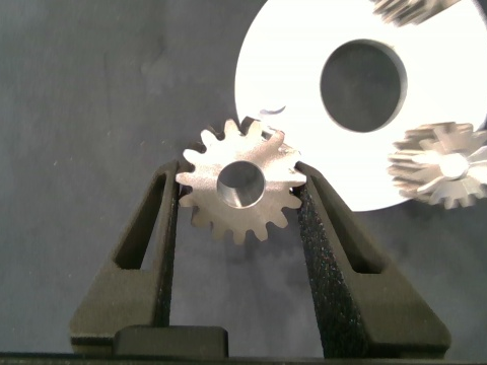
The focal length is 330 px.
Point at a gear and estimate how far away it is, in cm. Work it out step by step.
Position in the image: (443, 167)
Edge pixels: (446, 123), (446, 208)
Span in the image = 208 - 123 = 85 px
True span ≈ 4.1 cm
Depth = focal length * true span / span in the image = 330 * 4.1 / 85 = 15.9 cm
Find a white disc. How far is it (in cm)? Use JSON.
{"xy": [443, 49], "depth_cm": 17.6}
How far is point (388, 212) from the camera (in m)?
0.20
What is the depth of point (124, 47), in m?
0.18
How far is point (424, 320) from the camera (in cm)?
6.6
